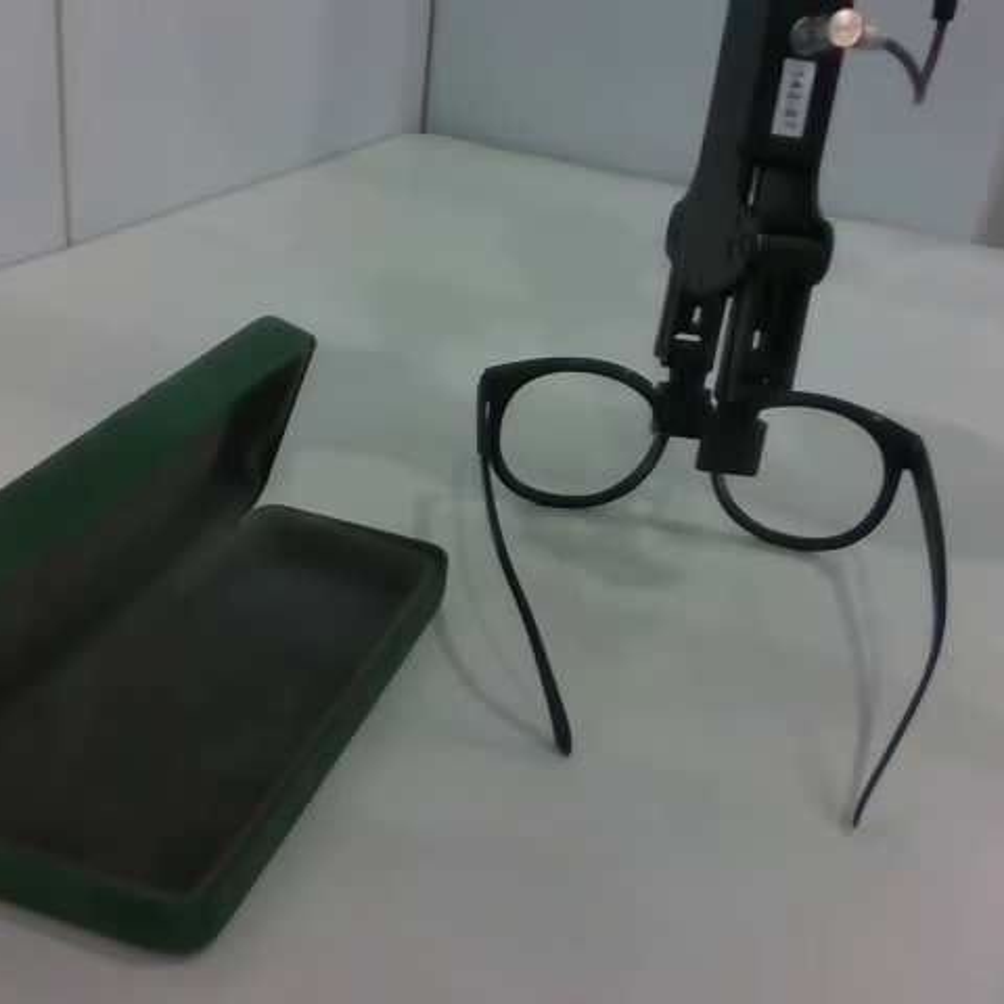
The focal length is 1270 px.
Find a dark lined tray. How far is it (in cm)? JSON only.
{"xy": [149, 712], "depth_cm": 31.7}
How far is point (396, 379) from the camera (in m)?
0.535
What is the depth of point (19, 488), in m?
0.257
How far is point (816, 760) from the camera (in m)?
0.339
